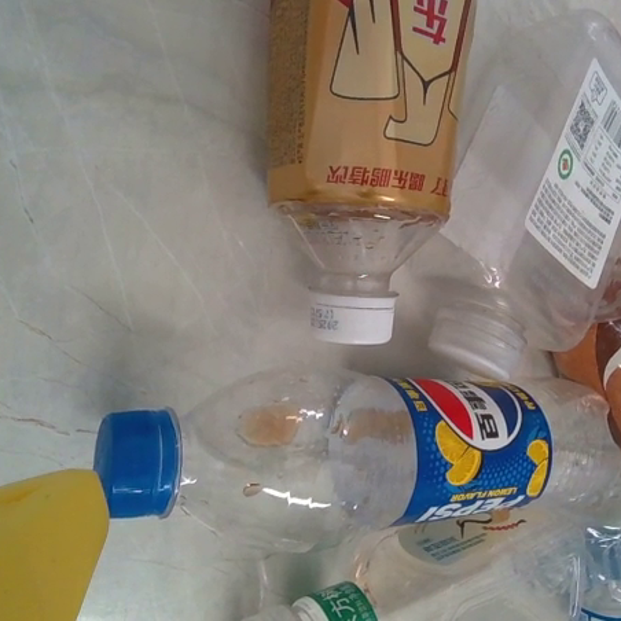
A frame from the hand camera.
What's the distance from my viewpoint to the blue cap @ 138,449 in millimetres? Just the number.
149
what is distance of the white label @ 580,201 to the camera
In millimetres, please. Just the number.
240
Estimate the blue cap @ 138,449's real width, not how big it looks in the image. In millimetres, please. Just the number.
24
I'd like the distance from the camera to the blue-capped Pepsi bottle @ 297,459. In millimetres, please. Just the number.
164
